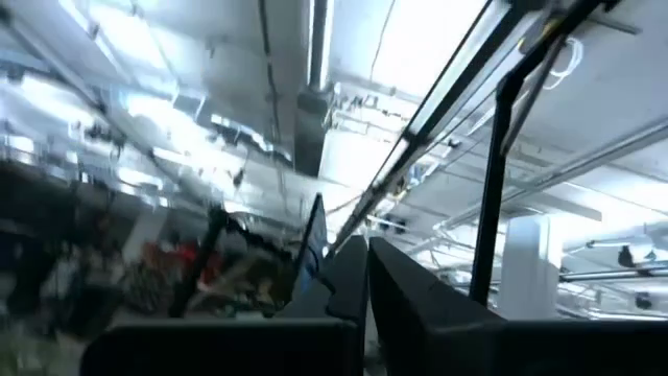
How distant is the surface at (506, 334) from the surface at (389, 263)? 1.9 inches
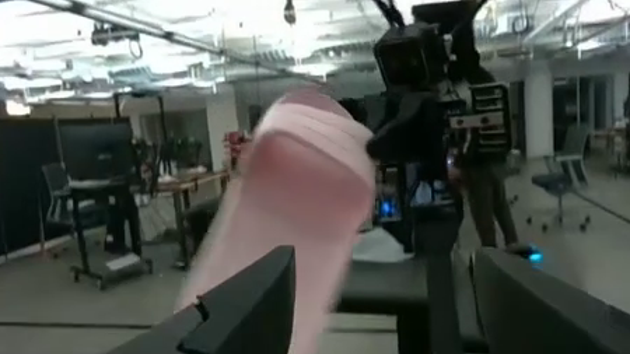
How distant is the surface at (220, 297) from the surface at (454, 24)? 16.1 inches
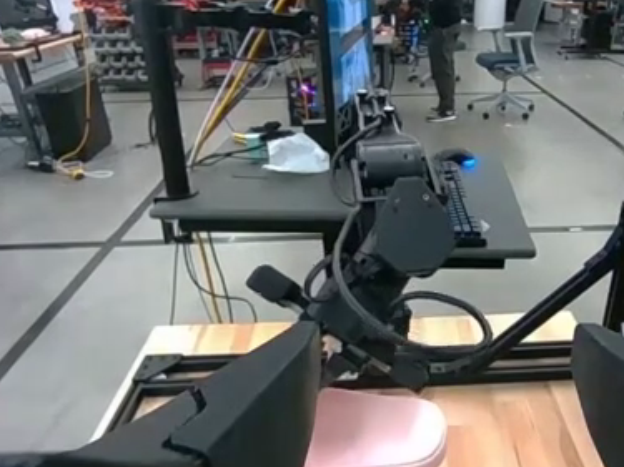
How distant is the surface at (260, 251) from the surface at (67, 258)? 42.3 inches
